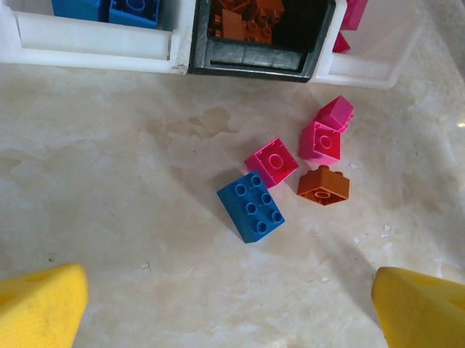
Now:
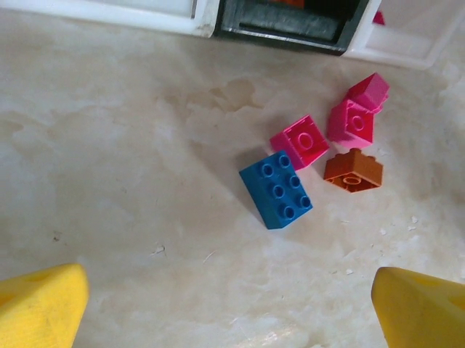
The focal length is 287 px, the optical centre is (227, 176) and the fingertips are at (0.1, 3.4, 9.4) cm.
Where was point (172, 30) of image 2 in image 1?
[151, 71]
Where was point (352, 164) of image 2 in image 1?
[320, 180]
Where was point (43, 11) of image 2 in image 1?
[37, 63]
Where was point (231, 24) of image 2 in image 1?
[203, 62]
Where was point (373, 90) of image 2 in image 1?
[338, 112]
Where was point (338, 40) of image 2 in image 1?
[302, 69]
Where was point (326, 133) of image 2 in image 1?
[298, 152]
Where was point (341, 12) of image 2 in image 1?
[303, 45]
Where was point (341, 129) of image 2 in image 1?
[310, 148]
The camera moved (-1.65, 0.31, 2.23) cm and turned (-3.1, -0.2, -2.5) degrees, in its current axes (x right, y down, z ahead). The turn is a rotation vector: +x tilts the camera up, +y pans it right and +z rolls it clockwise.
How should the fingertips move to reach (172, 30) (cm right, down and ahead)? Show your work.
Match in image 1: (151, 71)
Lens distortion: small
With the camera's turn undone = (151, 71) rotated by (3.1, 0.2, 2.5) degrees = (156, 50)
Parallax in y = 50 − 30 = 20 px
Pixels from centre = 50 − 176 = -126 px
Depth = (focal length × move down − pixels from centre × move ahead) / parallax = (287 × 0.31 − (-126) × 2.23) / 20 = (88.97 − (-280.98)) / 20 = 369.95 / 20 = 18.5 cm
Right of the camera = (x − centre x) × depth / focal length = (172 − 227) × 18.5 / 287 = -3.5 cm
Down from the camera = (y − centre y) × depth / focal length = (30 − 176) × 18.5 / 287 = -9.4 cm
From the fingertips = (right, down, depth) − fingertips = (-3.5, -9.4, 18.5) − (0.1, 3.4, 9.4) = (-3.6, -12.8, 9.1) cm
Would the fingertips close on that exact spot? no
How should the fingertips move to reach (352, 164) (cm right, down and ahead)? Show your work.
Match in image 1: (320, 180)
Lens distortion: small
With the camera's turn undone = (320, 180) rotated by (3.1, 0.2, 2.5) degrees = (321, 169)
Parallax in x = 321 − 352 = -31 px
Pixels from centre = 321 − 227 = 94 px
Depth = (focal length × move right − pixels from centre × move ahead) / parallax = (287 × (-1.65) − 94 × 2.23) / (-31) = (-473.55 − 209.62) / (-31) = -683.17 / (-31) = 22.0 cm
Right of the camera = (x − centre x) × depth / focal length = (352 − 227) × 22.0 / 287 = 9.6 cm
Down from the camera = (y − centre y) × depth / focal length = (164 − 176) × 22.0 / 287 = -0.9 cm
From the fingertips = (right, down, depth) − fingertips = (9.6, -0.9, 22.0) − (0.1, 3.4, 9.4) = (9.5, -4.3, 12.6) cm
Would the fingertips close on that exact spot? no
